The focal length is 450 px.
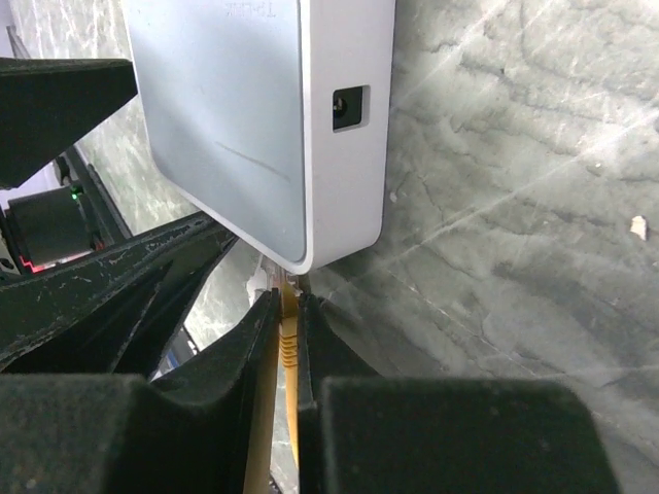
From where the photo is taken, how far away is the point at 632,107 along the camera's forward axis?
0.065m

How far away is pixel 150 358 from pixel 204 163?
0.073 meters

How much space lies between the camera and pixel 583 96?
0.227 feet

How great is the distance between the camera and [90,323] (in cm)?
11.9

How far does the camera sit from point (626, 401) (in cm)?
7.9

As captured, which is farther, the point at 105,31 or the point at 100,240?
the point at 100,240

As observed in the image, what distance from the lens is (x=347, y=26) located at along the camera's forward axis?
83 millimetres

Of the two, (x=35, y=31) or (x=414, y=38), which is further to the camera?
(x=35, y=31)

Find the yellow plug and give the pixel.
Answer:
[286,345]

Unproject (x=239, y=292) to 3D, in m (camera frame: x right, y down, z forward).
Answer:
(-0.041, 0.021, 0.202)

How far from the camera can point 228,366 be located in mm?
82

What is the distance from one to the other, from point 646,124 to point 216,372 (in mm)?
77

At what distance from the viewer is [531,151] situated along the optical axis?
78 millimetres

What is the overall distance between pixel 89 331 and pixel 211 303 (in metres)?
0.118

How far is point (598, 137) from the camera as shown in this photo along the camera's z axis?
0.069m

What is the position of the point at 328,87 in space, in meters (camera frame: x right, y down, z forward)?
(0.000, -0.030, 0.085)

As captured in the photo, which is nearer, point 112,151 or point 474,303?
point 474,303
